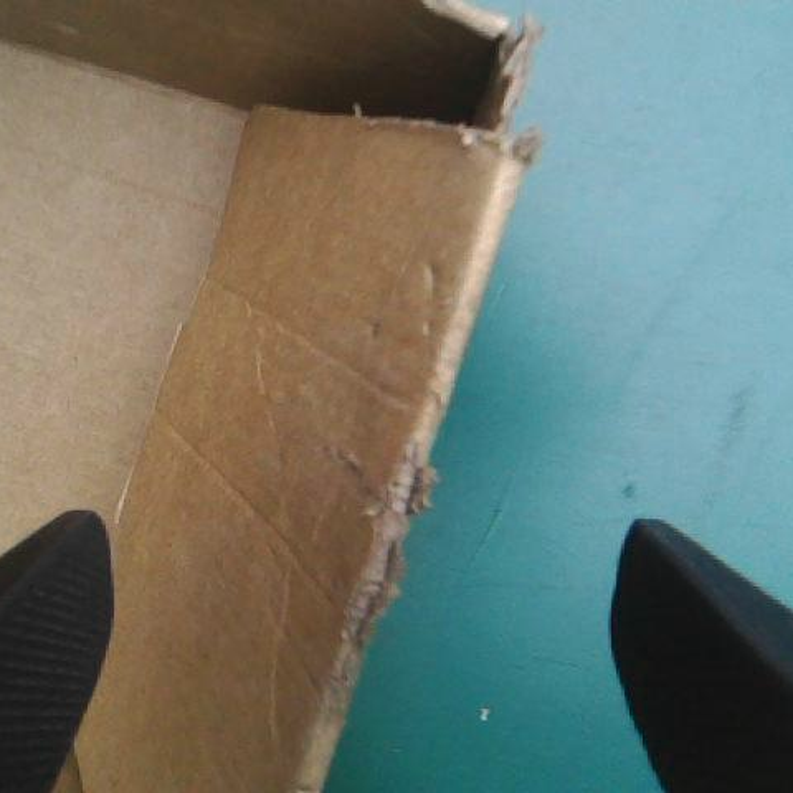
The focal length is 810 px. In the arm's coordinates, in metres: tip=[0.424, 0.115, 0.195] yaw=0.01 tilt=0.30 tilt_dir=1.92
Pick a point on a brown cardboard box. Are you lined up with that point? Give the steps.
Brown cardboard box: at (128, 296)
Going straight down, the gripper lands at: (367, 558)
Gap right in the image ~ -0.082 m
Gap up in the image ~ 0.039 m
Image right, in the arm's axes = (cos(yaw), sin(yaw)) = (cos(0.01), sin(0.01)) = (1.000, 0.010)
Image up, in the arm's axes = (-sin(yaw), cos(yaw)) = (-0.010, 1.000)
Move = gap right * image right + gap up * image up = -0.082 * (1.000, 0.010) + 0.039 * (-0.010, 1.000) = (-0.082, 0.038) m
Target = tip + move = (0.424, 0.115) + (-0.082, 0.038) = (0.342, 0.153) m
Distance to move = sqrt((-0.082)**2 + 0.038**2) = 0.090 m
Lined up (within 0.02 m)? 0.090 >= 0.02, so no
